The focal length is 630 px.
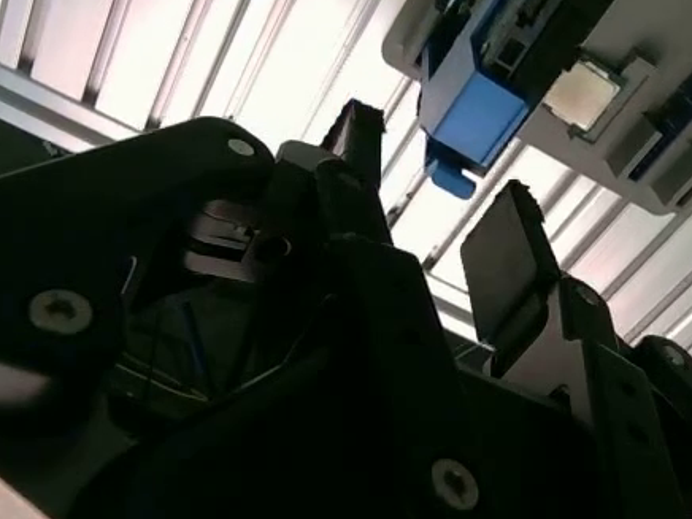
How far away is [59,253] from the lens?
7.7 cm

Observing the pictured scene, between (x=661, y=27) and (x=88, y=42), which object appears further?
(x=88, y=42)

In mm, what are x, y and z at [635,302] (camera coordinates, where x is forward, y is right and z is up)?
(432, 204, -30)

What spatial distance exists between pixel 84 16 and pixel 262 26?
0.102m

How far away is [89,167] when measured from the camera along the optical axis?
0.092 meters

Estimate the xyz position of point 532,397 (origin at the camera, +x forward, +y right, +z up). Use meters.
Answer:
(0.095, 0.028, -0.021)

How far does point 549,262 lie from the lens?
0.130 meters

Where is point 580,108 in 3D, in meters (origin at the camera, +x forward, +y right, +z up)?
(0.335, 0.130, 0.083)

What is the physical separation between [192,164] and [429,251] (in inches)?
13.17

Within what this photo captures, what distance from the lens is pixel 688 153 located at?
34.9 centimetres

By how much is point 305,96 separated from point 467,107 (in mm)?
190

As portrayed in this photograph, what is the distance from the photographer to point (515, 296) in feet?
0.425

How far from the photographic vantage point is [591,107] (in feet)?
1.092

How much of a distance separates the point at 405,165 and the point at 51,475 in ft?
1.112

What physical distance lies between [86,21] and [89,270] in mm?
334

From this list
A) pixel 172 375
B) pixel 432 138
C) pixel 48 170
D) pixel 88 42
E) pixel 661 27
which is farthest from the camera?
pixel 172 375

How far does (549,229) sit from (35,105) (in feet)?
1.102

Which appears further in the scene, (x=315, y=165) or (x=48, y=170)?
(x=315, y=165)

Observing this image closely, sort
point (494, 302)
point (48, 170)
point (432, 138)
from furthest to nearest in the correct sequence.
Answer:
1. point (432, 138)
2. point (494, 302)
3. point (48, 170)

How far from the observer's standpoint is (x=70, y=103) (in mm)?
387

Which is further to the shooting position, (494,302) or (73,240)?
(494,302)

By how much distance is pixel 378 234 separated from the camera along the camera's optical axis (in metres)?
0.106

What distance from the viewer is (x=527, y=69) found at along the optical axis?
191mm
